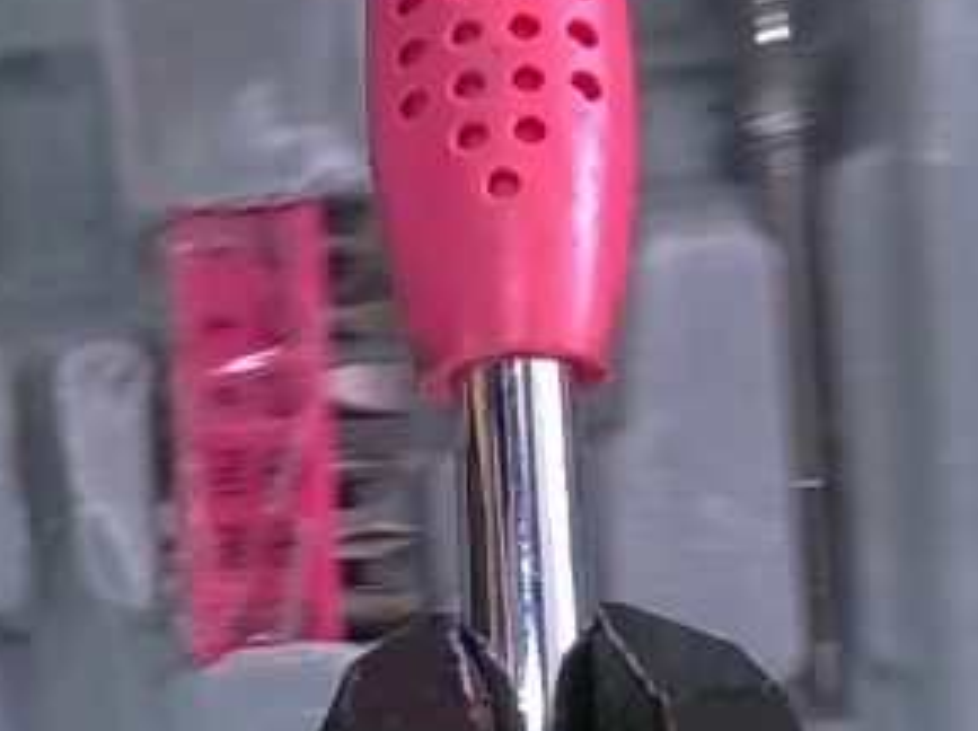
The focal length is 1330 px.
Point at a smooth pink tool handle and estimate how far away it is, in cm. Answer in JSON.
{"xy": [502, 62], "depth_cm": 10.1}
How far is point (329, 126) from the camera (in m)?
0.141
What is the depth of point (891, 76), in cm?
13.8
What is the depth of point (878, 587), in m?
0.144
